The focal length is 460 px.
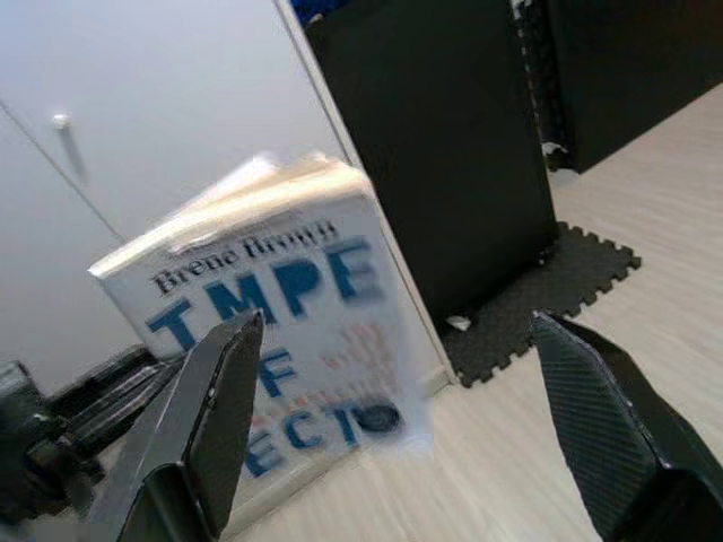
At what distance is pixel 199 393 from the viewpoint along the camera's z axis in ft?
0.25

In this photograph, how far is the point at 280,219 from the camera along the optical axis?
21.2 centimetres

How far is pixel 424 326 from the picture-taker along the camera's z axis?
0.98 m

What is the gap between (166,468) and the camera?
0.212ft

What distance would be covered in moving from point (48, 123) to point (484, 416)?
3.052 feet

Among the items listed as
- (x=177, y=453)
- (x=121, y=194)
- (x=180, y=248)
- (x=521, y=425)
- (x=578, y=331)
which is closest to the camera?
(x=177, y=453)

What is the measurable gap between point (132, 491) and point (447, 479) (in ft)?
3.15

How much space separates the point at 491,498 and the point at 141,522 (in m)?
0.93

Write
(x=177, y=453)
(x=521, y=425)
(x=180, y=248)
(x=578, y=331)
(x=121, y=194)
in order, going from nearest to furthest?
(x=177, y=453), (x=578, y=331), (x=180, y=248), (x=121, y=194), (x=521, y=425)

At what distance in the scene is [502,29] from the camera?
3.119ft

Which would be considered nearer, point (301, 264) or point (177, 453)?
point (177, 453)

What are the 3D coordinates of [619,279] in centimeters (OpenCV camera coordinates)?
(63.0, 3.6, 110.9)

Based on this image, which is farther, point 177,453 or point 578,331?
point 578,331

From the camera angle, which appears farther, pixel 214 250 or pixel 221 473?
pixel 214 250

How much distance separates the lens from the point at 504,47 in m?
0.97

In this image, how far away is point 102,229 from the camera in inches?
26.39

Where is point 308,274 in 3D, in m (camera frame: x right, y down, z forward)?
(-0.026, 0.005, 0.223)

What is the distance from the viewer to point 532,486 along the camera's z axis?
2.744 feet

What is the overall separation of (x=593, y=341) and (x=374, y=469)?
1.00m

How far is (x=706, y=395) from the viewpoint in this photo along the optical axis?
0.84 meters

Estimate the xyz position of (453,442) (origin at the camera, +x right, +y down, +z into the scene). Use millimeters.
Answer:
(195, 375, 964)

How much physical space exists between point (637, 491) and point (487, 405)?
3.258 ft
